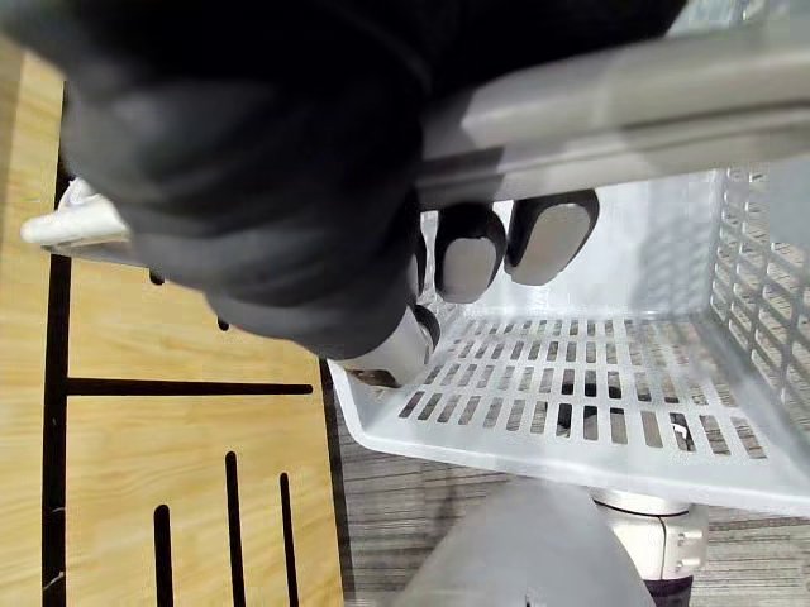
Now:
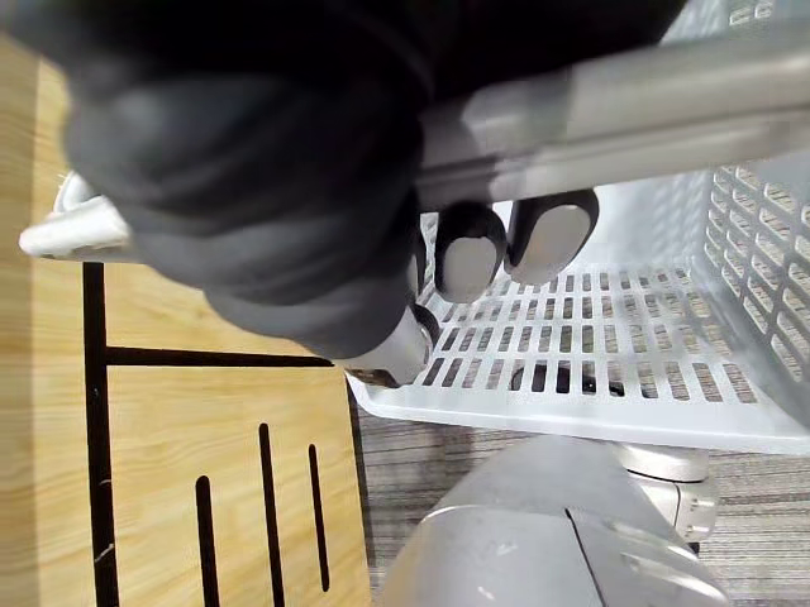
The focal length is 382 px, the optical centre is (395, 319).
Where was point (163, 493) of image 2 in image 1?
[119, 522]
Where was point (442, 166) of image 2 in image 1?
on the gripper
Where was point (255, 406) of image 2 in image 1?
[223, 435]
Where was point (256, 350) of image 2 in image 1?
[228, 379]
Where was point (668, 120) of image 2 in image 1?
on the gripper
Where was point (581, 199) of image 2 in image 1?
on the gripper
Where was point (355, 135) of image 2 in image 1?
on the gripper
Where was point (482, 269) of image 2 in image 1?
on the gripper
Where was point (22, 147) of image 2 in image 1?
out of view
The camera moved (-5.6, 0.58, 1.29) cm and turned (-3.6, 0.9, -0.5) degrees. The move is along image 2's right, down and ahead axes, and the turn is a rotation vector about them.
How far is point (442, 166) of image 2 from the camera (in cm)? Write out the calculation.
Same point in image 1: it moves with the camera, so can't triangulate
Depth ≈ 6.9 cm
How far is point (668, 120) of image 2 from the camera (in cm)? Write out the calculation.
Same point in image 1: it moves with the camera, so can't triangulate
Depth ≈ 6.3 cm
